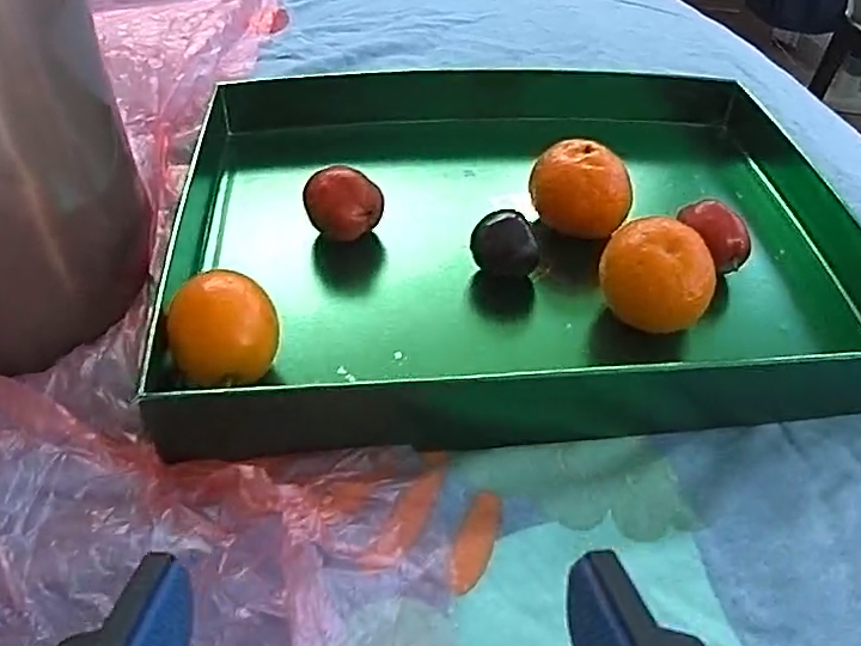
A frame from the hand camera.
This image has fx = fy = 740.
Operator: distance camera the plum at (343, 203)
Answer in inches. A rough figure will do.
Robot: About 12 in
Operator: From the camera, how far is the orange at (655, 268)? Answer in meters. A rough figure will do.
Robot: About 0.25 m
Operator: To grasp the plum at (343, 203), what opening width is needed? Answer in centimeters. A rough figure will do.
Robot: About 3 cm
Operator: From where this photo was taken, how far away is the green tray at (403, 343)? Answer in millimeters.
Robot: About 273 mm
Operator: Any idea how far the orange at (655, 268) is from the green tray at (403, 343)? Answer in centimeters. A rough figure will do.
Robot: About 10 cm
